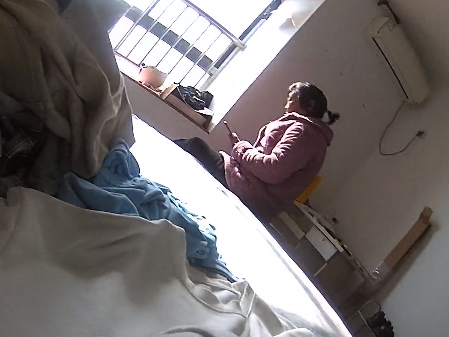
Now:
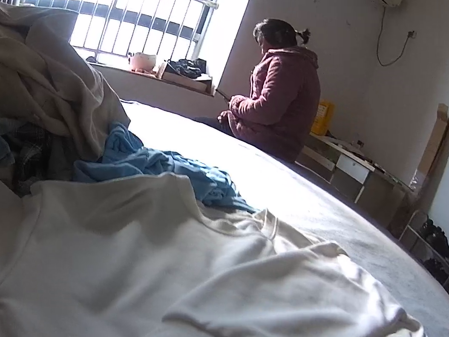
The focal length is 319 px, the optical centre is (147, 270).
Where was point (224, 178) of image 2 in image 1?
[213, 235]
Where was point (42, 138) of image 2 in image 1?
[38, 132]
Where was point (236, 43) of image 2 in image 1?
[251, 89]
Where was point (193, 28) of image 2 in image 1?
[213, 61]
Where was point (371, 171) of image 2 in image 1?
[338, 251]
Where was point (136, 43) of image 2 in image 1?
[153, 56]
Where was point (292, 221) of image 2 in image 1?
[265, 296]
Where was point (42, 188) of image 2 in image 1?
[22, 198]
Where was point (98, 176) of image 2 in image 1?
[88, 200]
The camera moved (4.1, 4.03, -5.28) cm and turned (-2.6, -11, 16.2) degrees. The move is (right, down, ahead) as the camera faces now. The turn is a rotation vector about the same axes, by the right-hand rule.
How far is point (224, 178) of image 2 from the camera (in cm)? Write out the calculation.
In image 1: (213, 235)
Lens distortion: too large to triangulate
Estimated depth ≈ 52.3 cm
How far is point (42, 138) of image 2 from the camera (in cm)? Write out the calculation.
In image 1: (38, 132)
Lens distortion: too large to triangulate
Estimated depth ≈ 38.8 cm
